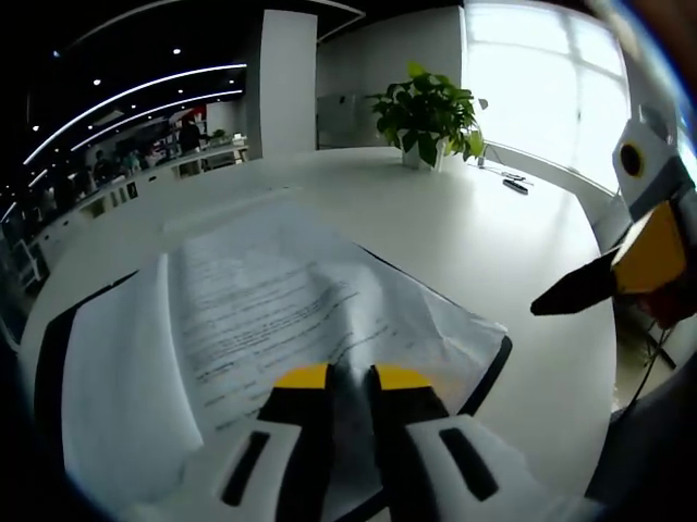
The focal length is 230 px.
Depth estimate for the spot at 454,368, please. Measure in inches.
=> ~4.5 inches.
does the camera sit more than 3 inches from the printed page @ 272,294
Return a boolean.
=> True
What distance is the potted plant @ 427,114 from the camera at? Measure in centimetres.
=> ~52.2 centimetres.
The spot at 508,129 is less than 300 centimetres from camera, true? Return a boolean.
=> True
